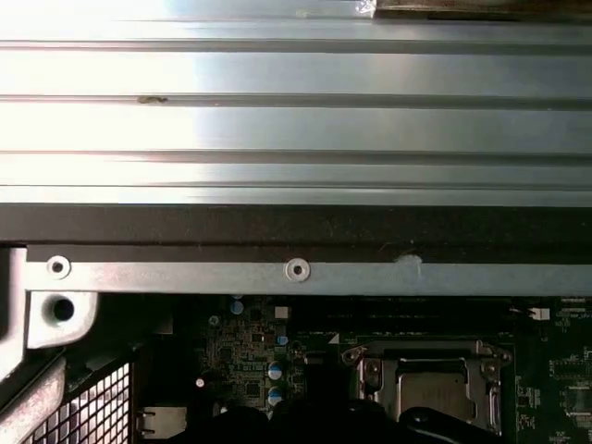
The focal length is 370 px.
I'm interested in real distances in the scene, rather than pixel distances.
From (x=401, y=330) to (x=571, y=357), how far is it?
10.5 centimetres

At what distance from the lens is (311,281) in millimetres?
76

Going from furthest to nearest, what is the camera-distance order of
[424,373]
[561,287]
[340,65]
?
[340,65] > [424,373] > [561,287]

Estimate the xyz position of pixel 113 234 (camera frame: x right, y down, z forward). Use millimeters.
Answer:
(-38, 2, 75)

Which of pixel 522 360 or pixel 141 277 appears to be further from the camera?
pixel 522 360

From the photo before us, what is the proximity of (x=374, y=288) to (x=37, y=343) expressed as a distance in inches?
2.87

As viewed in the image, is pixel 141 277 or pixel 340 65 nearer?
pixel 141 277

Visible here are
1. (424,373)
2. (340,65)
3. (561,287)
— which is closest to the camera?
(561,287)

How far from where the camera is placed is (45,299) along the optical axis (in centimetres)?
7.8

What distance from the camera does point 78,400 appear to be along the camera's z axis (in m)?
0.140

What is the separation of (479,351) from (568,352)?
0.056m

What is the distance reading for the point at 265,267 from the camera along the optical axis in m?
0.076

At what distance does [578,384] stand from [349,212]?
9.36 inches

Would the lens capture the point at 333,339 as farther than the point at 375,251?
Yes

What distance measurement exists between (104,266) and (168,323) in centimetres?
13.3

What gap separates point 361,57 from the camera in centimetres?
25.9

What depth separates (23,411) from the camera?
90 mm

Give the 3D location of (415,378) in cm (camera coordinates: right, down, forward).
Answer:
(7.0, 8.9, 21.2)

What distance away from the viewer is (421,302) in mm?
221

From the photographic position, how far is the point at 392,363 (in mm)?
215

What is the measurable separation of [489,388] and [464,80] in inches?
8.08

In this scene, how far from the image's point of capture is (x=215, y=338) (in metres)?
0.221

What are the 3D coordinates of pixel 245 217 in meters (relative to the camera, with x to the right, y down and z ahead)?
(-0.010, -0.002, 0.075)
